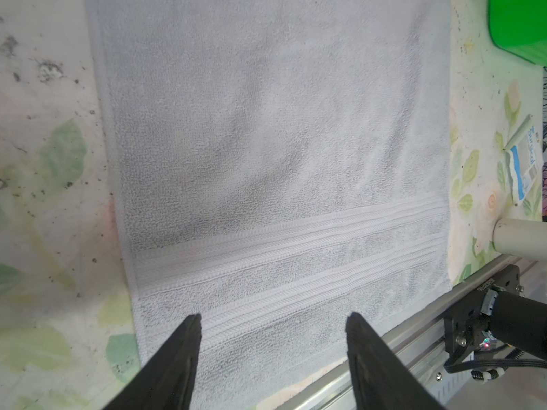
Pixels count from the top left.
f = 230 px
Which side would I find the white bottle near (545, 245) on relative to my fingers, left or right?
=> right
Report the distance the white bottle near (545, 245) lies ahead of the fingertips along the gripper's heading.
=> around 0.176 m
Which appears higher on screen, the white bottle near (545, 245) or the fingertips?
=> the white bottle near (545, 245)
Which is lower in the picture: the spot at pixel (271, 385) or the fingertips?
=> the spot at pixel (271, 385)
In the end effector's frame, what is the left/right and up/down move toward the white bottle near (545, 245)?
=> right 0.354 m; down 0.099 m
